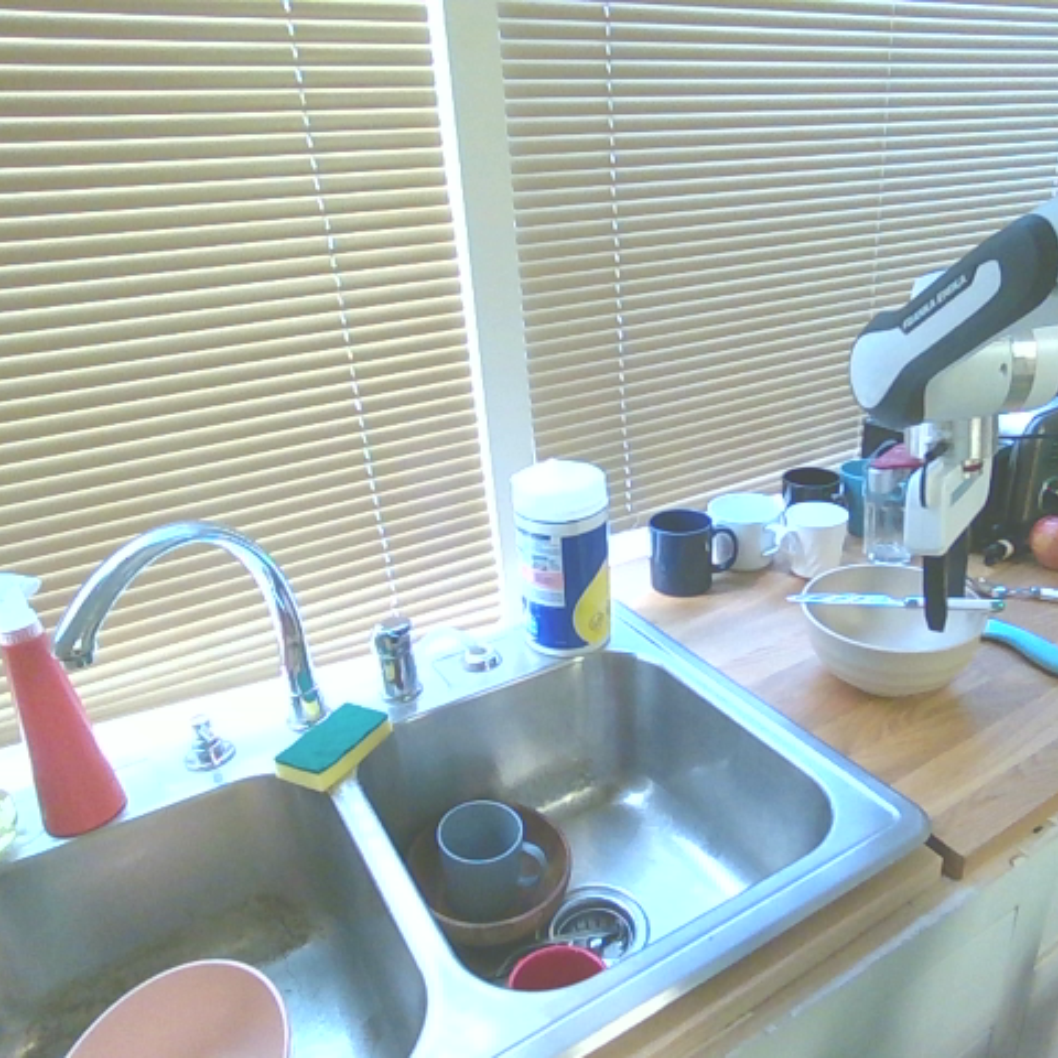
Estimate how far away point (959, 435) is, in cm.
81.3
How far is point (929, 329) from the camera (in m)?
0.648
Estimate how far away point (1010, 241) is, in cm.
56.1
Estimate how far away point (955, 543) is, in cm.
92.1
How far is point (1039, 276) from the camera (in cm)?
54.6
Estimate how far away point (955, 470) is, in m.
0.815
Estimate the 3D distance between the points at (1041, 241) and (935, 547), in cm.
32.1
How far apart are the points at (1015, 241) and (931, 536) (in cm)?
30.6
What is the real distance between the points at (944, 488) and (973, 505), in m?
0.122
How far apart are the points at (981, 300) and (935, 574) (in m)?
0.329
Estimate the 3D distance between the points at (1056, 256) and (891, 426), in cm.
21.5
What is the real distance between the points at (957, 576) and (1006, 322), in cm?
40.9
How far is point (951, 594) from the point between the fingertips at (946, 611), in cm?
4.0
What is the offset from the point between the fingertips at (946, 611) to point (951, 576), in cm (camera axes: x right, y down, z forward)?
1.5, -3.5, 2.6
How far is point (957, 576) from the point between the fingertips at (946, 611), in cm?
4.7
